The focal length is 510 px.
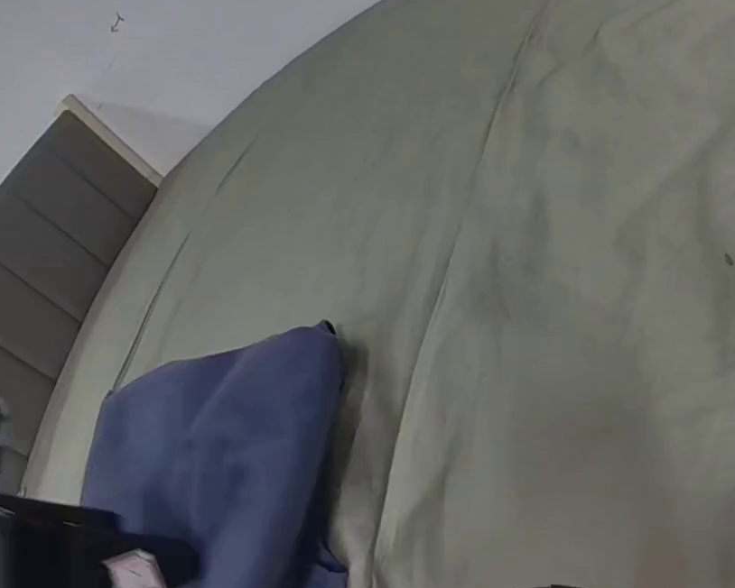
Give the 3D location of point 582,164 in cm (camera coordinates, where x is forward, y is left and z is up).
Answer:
(24.5, -10.6, 7.0)

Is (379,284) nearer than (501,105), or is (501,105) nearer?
(379,284)

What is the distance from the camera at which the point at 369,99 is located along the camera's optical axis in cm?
52.6

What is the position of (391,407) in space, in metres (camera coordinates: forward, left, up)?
(0.232, -0.010, -0.051)

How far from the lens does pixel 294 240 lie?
1.367 feet

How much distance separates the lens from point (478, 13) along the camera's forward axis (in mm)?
521

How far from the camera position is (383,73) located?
1.865 ft

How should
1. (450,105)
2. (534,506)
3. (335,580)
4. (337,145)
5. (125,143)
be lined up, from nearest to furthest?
(534,506) < (335,580) < (450,105) < (337,145) < (125,143)

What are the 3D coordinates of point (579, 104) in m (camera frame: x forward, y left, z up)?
(0.282, -0.119, 0.120)

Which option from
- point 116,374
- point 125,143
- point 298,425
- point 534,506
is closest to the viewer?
point 534,506

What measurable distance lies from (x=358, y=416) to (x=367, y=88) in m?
0.427

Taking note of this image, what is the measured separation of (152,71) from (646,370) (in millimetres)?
1360

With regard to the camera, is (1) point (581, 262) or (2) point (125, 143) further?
(2) point (125, 143)

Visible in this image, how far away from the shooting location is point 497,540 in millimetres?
160

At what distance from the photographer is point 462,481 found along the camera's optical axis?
7.25 inches

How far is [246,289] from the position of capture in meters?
0.428

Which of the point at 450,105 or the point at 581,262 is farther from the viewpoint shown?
the point at 450,105

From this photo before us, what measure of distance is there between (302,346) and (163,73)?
1.209 m

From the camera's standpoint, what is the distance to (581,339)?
0.184 meters

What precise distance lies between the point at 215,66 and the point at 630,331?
1242 mm

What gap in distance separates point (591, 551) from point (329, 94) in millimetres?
634

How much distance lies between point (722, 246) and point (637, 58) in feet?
0.591

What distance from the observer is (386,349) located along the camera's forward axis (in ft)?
0.847
